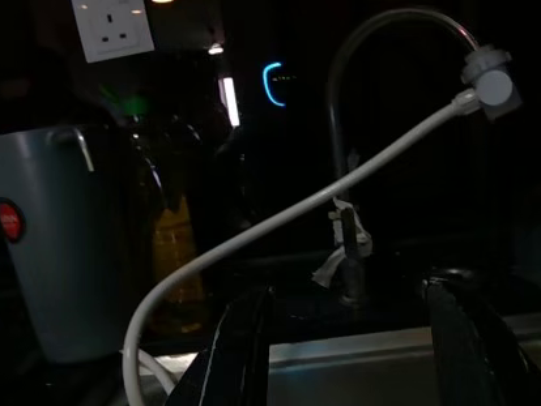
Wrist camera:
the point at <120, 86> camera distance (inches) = 24.1
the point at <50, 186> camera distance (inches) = 20.0
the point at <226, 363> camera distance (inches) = 3.1
